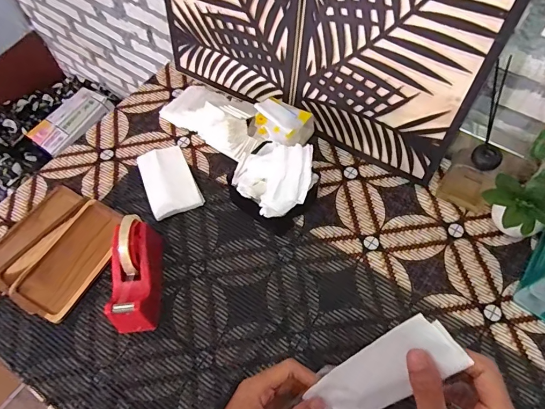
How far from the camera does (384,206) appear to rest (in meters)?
0.731

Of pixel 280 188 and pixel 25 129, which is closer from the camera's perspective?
pixel 280 188

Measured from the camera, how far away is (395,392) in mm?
306

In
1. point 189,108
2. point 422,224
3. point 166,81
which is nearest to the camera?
point 422,224

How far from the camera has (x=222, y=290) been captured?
659 millimetres

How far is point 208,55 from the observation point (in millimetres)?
853

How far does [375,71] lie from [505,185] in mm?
272

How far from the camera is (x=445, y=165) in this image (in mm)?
722

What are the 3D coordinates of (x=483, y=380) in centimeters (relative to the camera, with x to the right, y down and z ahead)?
(14.2, 11.8, 26.8)

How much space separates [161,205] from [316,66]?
379 mm

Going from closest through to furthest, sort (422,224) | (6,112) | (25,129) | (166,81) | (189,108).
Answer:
1. (422,224)
2. (189,108)
3. (166,81)
4. (25,129)
5. (6,112)

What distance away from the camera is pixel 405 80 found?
0.643m

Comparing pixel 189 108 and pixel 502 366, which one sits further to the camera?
pixel 189 108

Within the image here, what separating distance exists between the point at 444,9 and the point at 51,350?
0.761 m

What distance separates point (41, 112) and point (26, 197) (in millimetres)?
1241

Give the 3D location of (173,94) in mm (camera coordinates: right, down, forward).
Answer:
(-221, -245, 889)

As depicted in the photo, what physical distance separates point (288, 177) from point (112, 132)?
43.8 centimetres

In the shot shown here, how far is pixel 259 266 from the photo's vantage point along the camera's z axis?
2.228 feet

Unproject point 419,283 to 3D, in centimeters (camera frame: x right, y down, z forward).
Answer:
(24.2, 13.0, 65.6)

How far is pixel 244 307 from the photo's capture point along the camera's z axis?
2.105ft

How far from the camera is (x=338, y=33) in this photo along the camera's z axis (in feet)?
2.128

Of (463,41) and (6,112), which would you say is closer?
(463,41)

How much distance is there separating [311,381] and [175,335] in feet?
1.078
